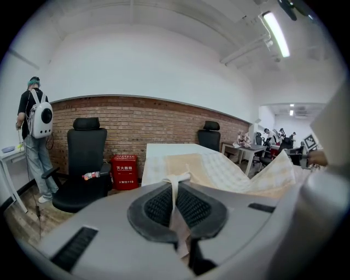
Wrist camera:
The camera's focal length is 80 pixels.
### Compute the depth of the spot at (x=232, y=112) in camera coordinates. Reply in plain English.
From the lens, the spot at (x=232, y=112) is about 1799 millimeters away.

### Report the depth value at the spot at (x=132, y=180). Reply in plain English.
The spot at (x=132, y=180) sits 1125 millimeters from the camera.

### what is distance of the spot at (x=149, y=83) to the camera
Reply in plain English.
From where the picture was taken, the spot at (x=149, y=83) is about 1064 millimeters away.

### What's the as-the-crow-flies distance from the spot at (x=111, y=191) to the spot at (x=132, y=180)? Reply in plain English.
A straight line from the spot at (x=111, y=191) to the spot at (x=132, y=180) would be 414 millimeters long.

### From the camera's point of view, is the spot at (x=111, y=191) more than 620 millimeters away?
Yes

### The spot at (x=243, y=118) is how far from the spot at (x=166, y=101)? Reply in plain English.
Between the spot at (x=166, y=101) and the spot at (x=243, y=118), the distance is 2361 millimeters.

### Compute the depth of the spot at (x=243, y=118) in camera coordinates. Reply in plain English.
Relative to the camera, the spot at (x=243, y=118) sits at a depth of 2049 millimeters.

